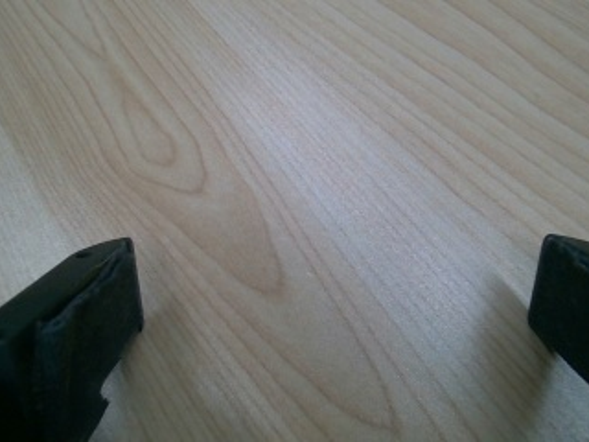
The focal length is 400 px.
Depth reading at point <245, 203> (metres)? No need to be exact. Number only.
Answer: 0.11
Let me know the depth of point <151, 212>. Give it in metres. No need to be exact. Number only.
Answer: 0.11
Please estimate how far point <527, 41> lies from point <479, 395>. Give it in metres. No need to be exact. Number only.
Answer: 0.12
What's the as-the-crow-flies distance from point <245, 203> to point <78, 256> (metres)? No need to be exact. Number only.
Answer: 0.05
